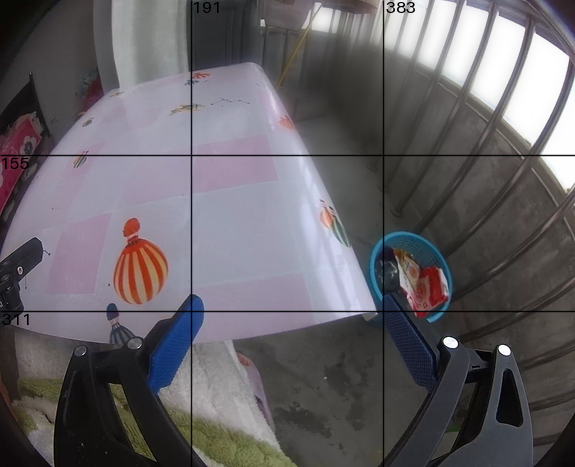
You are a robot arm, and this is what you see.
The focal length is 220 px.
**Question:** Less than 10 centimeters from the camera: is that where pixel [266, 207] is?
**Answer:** no

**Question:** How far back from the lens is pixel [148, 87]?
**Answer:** 42 centimeters

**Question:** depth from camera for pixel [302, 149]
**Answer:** 26 centimeters

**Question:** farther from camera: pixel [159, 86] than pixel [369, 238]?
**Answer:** no

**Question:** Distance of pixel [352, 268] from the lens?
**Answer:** 18 centimeters

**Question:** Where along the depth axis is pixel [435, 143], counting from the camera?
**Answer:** 61 centimeters

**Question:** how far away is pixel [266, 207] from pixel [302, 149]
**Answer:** 11 centimeters

